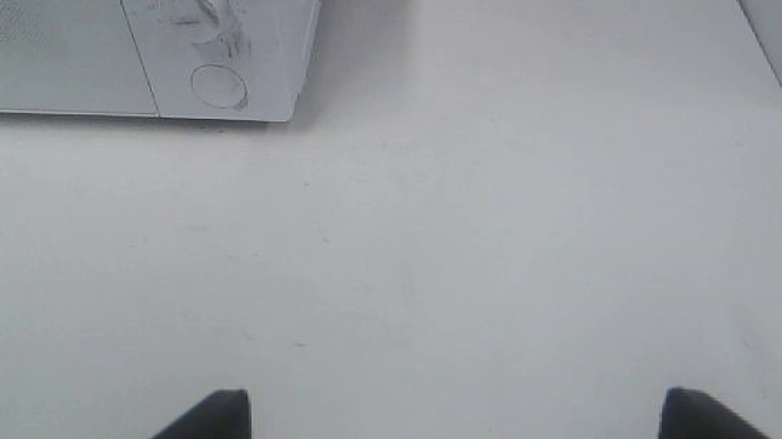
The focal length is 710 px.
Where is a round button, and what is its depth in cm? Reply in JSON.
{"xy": [218, 86], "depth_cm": 48.8}
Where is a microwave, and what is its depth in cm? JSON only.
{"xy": [186, 29], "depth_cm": 43.5}
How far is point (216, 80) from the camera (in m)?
0.485
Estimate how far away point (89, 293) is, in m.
0.430
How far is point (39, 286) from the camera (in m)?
0.432
